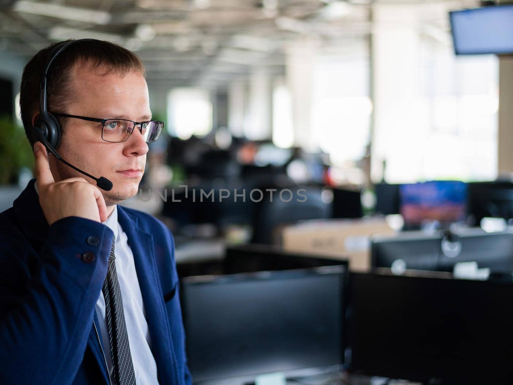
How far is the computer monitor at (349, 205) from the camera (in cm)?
468.0
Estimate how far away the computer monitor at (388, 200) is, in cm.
483.6
